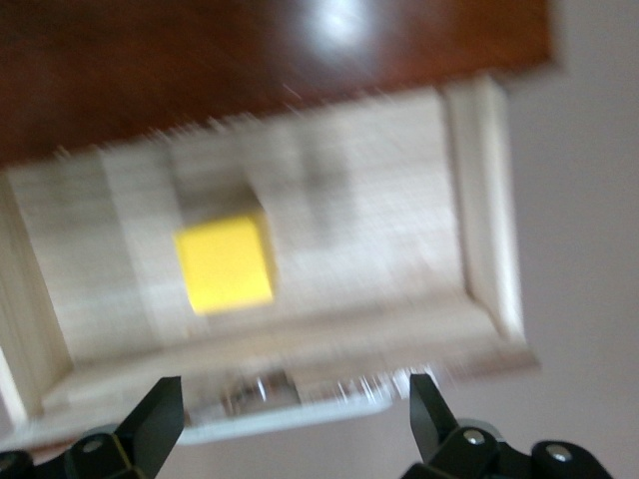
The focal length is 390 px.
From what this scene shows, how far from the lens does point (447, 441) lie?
0.10m

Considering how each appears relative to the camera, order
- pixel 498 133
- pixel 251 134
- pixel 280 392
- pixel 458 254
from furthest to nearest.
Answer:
pixel 458 254
pixel 251 134
pixel 280 392
pixel 498 133

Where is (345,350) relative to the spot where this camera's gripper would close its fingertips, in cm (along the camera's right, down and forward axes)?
(2.9, 2.3, 12.8)

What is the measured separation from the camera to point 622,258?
0.39 metres

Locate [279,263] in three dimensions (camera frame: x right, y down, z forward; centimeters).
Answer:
(-3.6, 1.9, 32.7)

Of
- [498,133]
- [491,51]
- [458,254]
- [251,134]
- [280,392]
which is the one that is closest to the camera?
[491,51]

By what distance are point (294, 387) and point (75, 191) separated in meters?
0.23

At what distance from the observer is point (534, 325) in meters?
0.41

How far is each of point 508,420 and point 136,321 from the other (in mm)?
396

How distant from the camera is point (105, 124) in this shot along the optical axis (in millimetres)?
193

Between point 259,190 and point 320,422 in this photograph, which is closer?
point 259,190

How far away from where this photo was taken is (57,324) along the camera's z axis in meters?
0.32

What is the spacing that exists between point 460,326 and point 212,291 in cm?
18.7

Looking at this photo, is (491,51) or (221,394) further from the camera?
(221,394)

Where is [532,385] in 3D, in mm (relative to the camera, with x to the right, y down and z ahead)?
(228, 157, 415)

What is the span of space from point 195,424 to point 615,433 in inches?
17.85

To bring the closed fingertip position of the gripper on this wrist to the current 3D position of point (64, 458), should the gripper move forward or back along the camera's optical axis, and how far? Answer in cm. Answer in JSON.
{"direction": "back", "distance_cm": 6.4}

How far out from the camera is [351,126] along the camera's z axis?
11.88 inches

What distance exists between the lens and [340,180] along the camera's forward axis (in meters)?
0.31

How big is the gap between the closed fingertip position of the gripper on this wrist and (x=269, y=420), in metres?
0.11

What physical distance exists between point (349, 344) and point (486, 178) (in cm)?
15.6

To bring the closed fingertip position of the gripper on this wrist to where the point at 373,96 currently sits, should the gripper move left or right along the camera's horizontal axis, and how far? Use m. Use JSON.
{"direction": "right", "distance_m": 0.036}

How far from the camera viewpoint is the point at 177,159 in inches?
11.94

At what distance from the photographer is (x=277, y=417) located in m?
0.26

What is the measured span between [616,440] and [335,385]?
37.9cm

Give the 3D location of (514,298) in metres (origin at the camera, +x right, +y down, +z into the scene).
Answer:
(0.134, 0.040, 0.267)

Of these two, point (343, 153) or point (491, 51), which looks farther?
point (343, 153)
